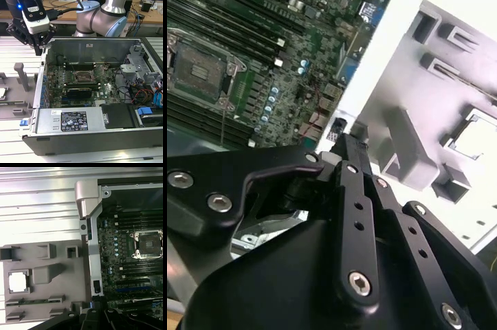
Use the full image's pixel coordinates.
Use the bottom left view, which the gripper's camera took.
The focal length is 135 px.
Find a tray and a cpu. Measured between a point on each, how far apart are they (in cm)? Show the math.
Tray: at (68, 280), depth ≈ 36.6 cm
Cpu: at (18, 281), depth ≈ 34.8 cm
Gap in the image plane ≈ 12.9 cm
Depth gap = 36.6 - 34.8 = 1.8 cm
Distance = sqrt(gap in the image plane^2 + depth gap^2) = sqrt(12.9^2 + 1.8^2) = 13.0 cm
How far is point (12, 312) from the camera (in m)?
0.356
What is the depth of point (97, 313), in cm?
10.8
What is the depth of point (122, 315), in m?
0.111
